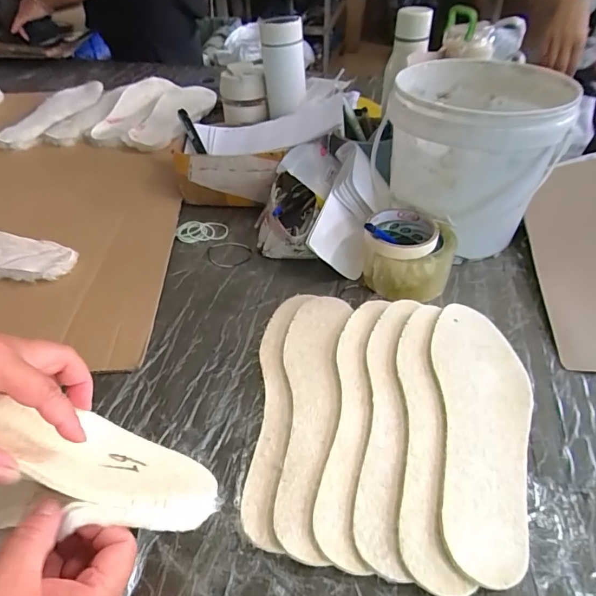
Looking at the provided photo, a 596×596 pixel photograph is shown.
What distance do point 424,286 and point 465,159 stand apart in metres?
0.148

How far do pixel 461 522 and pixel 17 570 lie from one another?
0.282 metres

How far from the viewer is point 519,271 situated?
0.557m

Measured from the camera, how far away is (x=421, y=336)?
0.446 m

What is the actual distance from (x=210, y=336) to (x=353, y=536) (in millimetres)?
262

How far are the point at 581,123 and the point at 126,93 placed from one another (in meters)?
0.826

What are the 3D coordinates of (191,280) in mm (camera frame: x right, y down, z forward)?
(-140, -23, 564)

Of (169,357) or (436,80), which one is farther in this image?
(436,80)

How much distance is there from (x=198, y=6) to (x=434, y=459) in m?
1.342

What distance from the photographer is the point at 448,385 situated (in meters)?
0.403

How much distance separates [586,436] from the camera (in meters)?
0.381

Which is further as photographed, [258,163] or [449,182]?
[258,163]

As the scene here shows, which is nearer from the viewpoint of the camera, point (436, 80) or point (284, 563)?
point (284, 563)

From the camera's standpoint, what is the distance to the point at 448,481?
13.23 inches

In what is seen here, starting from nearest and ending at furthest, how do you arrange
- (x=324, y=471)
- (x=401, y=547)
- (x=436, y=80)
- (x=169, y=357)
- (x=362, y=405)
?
(x=401, y=547), (x=324, y=471), (x=362, y=405), (x=169, y=357), (x=436, y=80)

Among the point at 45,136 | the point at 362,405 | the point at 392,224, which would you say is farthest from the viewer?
the point at 45,136

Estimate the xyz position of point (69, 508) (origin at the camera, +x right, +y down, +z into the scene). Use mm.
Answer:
(-135, 125, 252)

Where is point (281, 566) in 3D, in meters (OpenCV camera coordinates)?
(-0.012, 0.195, 0.307)

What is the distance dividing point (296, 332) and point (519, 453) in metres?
0.239

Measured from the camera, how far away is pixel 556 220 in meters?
0.578

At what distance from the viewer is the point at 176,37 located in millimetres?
1238

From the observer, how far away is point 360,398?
399 millimetres

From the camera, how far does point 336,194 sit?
557 mm
